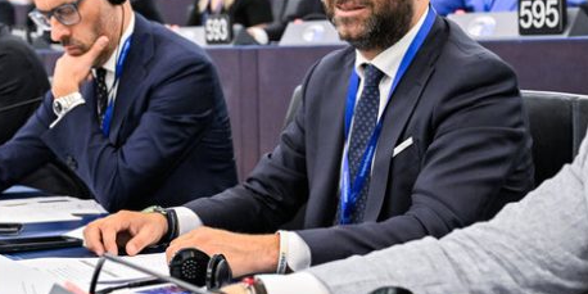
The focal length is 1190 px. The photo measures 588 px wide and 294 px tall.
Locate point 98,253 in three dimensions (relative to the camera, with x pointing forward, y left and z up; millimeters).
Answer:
(1826, 303, -165)

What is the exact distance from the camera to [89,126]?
247 cm

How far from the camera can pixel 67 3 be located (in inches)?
101

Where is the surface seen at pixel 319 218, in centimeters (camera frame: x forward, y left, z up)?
(201, -4, -12)

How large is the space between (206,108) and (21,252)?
78cm

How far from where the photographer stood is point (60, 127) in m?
2.51

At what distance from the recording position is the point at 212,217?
2053 millimetres

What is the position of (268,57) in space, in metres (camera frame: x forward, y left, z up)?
(4.62, 0.10, 0.35)

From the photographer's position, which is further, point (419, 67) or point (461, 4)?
point (461, 4)

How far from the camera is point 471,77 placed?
1.87 metres

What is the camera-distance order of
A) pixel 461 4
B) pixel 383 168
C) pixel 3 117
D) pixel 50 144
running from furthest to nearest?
pixel 461 4 → pixel 3 117 → pixel 50 144 → pixel 383 168

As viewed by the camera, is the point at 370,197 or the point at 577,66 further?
the point at 577,66

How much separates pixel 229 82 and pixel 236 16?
1.62 metres

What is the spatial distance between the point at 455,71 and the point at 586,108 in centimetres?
21

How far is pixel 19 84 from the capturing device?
319 cm

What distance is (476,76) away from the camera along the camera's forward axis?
187 cm

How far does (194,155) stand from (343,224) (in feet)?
2.39

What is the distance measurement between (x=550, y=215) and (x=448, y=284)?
14 centimetres

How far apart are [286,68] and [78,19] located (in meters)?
2.00

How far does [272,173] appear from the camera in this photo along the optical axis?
2.18 metres

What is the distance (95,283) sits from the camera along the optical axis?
1.37 m

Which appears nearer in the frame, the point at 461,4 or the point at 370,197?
the point at 370,197

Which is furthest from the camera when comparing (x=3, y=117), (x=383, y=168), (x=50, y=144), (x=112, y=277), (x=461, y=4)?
(x=461, y=4)
